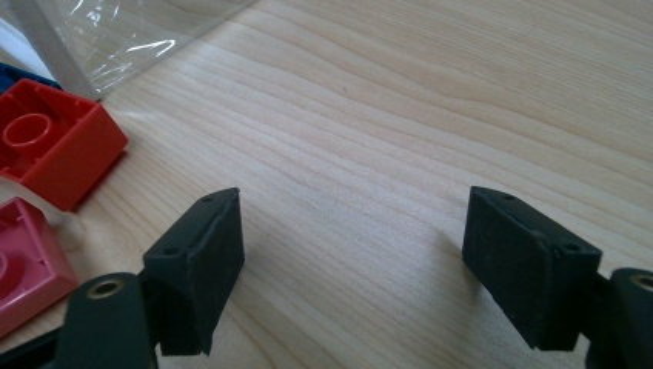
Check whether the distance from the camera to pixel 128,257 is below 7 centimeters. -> no
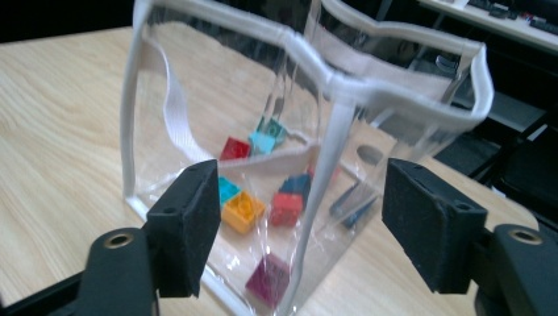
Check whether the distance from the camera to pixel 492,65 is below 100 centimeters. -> no
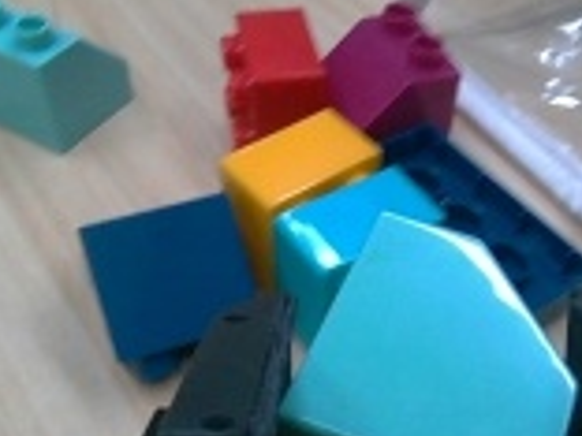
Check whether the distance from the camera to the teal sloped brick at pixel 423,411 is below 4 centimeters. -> no
